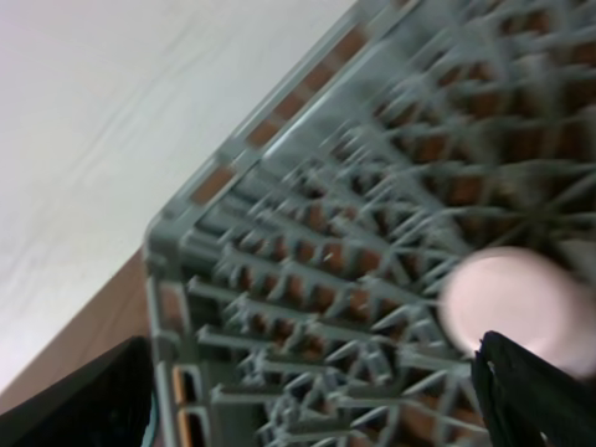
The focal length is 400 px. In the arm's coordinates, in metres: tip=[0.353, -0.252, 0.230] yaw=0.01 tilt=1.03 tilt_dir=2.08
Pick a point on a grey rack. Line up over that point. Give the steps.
Grey rack: at (479, 123)
Spot straight below the gripper: (527, 391)
Error right in the picture ≈ 0.004 m
Error up in the picture ≈ 0.207 m
Picture right, in the arm's axes = (cos(yaw), sin(yaw)) = (cos(0.01), sin(0.01)) = (1.000, 0.010)
Picture up, in the arm's axes = (-sin(yaw), cos(yaw)) = (-0.010, 1.000)
Move = error right × picture right + error up × picture up = 0.004 × (1.000, 0.010) + 0.207 × (-0.010, 1.000) = (0.002, 0.207) m
New position = tip + move = (0.353, -0.252) + (0.002, 0.207) = (0.355, -0.045) m
Distance to move = √(0.002² + 0.207²) = 0.207 m
Lined up to begin with (within 0.02 m)? 0.207 ≥ 0.02, so no
